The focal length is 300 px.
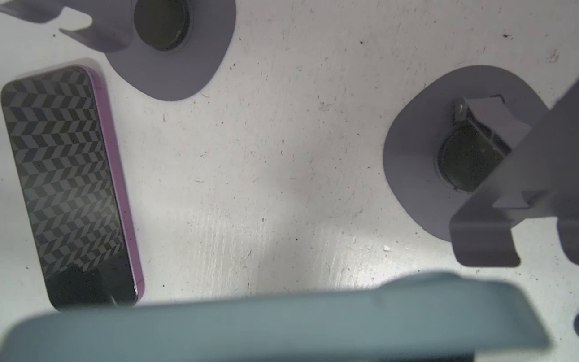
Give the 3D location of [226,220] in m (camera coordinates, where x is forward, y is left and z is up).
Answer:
(0.187, 0.040, -0.023)

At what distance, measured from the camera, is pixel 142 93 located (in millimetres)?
181

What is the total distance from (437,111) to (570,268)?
0.347 feet

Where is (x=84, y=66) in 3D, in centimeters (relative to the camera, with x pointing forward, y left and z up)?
(18.1, 13.5, 7.0)

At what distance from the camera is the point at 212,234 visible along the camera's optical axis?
189mm

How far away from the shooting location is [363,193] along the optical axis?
0.179 metres

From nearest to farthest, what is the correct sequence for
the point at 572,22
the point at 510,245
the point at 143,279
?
the point at 510,245, the point at 572,22, the point at 143,279

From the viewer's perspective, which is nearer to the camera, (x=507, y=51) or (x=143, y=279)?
(x=507, y=51)

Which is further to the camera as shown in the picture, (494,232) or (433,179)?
(433,179)

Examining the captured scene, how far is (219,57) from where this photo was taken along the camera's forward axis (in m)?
0.176

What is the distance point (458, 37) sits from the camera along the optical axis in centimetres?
16.8

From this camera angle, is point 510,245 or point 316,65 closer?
point 510,245

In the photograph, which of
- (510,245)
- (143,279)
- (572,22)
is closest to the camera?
(510,245)

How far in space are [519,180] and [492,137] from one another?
4.6 cm

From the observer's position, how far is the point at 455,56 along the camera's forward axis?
16.9cm

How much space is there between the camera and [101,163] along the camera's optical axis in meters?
0.182

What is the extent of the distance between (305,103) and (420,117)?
6.2cm

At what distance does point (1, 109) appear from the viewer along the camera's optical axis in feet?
0.629

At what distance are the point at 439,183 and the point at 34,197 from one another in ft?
0.836

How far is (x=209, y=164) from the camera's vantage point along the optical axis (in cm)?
18.5

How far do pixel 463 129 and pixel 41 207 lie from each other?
26.1 cm

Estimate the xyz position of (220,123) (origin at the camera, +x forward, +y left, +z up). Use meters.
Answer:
(0.182, 0.043, 0.033)

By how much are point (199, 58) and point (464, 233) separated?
0.517ft
